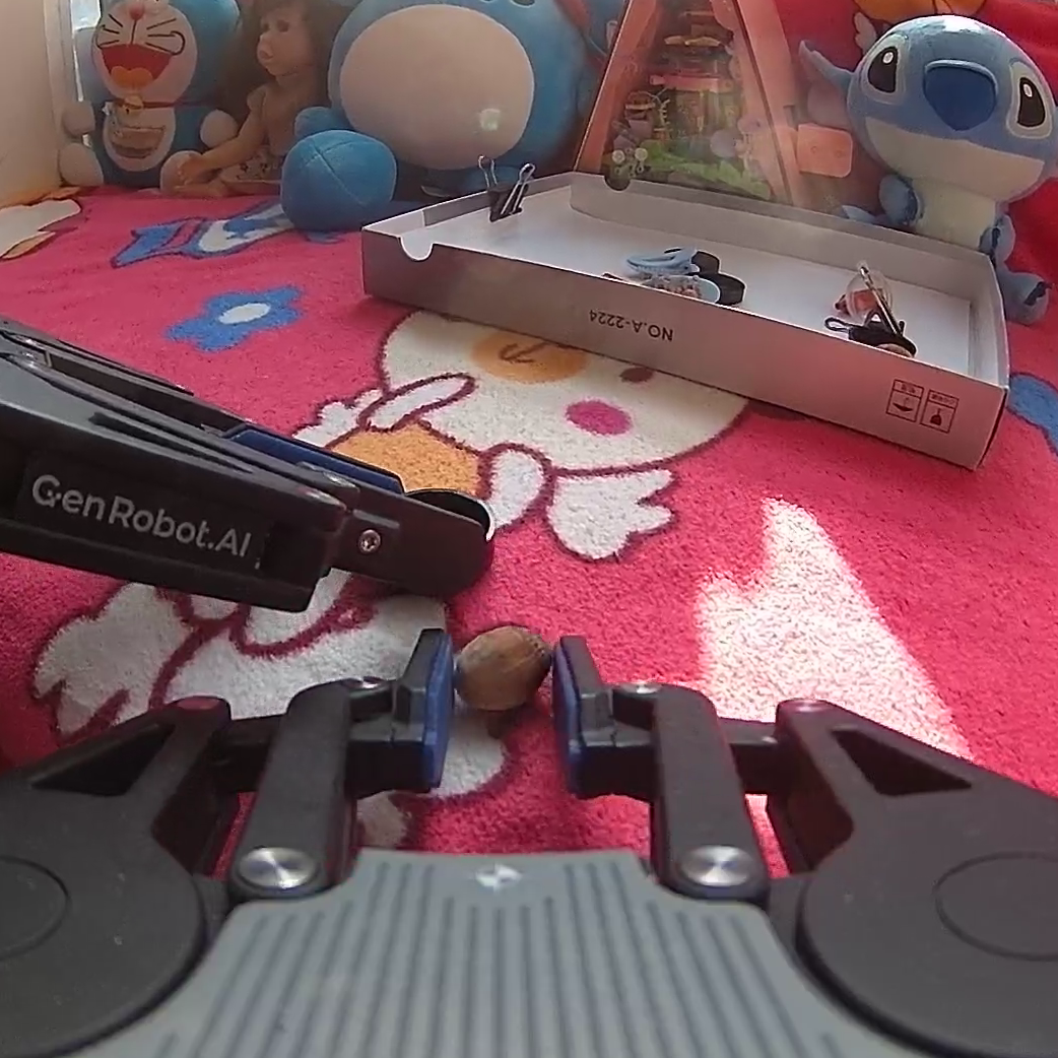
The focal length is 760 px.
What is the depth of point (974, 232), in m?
0.39
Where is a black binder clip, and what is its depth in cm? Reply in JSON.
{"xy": [501, 194], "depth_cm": 43.9}
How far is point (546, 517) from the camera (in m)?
0.22
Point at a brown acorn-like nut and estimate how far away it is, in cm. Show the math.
Pixel: (501, 666)
Edge pixels: (467, 704), (537, 634)
Apparent size = √((537 − 467)² + (704 − 634)²) = 99 px
True size ≈ 2.1 cm
Distance from the camera = focal length × true size / apparent size = 760 × 2.1 / 99 = 16.1 cm
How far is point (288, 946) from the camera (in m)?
0.05
